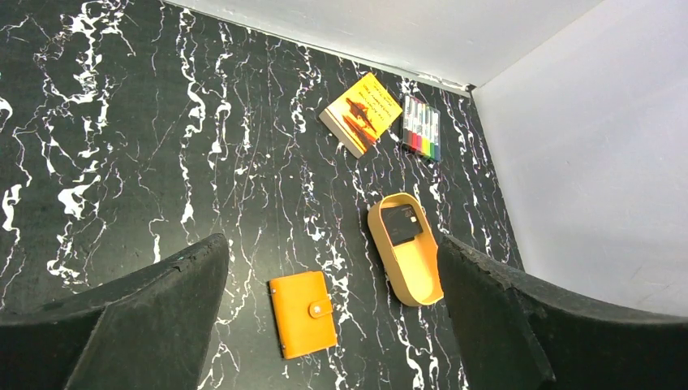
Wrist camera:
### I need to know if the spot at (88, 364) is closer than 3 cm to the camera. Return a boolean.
false

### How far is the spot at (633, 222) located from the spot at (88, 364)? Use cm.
84.7 cm

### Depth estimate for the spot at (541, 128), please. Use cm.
81.7 cm

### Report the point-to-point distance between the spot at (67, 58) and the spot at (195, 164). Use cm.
20.7 cm

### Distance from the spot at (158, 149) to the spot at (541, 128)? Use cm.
80.6 cm

